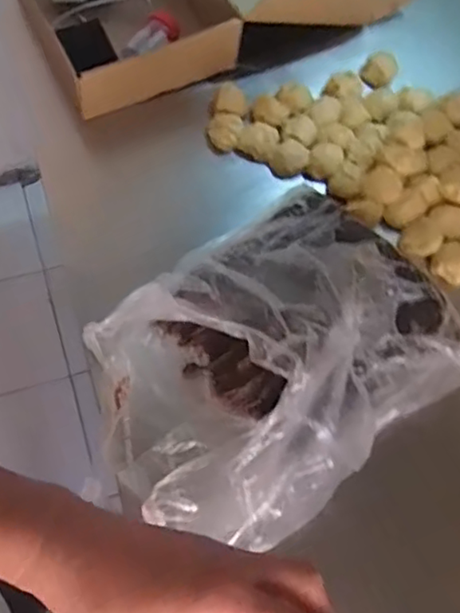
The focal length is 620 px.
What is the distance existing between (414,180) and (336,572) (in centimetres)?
42.9

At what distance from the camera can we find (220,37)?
72.7cm

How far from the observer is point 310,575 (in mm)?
333

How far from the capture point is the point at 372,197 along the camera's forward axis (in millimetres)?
717

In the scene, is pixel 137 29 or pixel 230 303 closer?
pixel 230 303

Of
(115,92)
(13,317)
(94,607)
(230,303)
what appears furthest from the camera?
(13,317)

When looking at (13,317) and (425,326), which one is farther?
(13,317)

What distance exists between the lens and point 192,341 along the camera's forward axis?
62.9 cm

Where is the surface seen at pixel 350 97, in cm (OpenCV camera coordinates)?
(13.7, -24.7, 77.7)

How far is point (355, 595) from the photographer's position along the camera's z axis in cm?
53.2

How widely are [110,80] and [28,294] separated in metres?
0.929

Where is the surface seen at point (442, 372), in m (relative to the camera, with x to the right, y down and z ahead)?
(0.192, 0.062, 0.610)

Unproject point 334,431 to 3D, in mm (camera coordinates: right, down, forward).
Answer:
(82, 101, 520)

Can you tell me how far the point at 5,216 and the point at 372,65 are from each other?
1157 mm

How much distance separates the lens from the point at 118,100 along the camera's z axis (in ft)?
2.375

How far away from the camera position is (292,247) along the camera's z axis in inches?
23.41

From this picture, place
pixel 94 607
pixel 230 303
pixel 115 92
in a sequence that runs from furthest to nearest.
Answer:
pixel 115 92
pixel 230 303
pixel 94 607

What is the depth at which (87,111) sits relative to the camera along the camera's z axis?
71.4 cm

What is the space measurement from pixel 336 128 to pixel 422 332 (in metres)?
0.280

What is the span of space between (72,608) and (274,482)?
240 mm

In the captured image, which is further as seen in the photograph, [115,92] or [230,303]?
[115,92]

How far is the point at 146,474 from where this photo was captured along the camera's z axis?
1.853 ft

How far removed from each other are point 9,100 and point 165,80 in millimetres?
869
